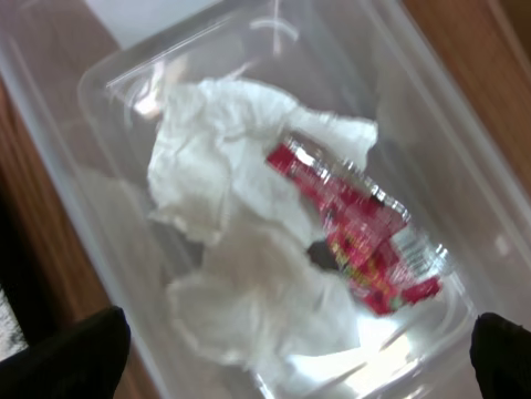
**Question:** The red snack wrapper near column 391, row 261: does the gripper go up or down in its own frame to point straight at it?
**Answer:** down

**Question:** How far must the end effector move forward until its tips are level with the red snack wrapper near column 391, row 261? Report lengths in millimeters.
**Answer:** about 113 millimeters

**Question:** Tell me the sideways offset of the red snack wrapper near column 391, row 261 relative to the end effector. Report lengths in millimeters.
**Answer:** right by 56 millimeters

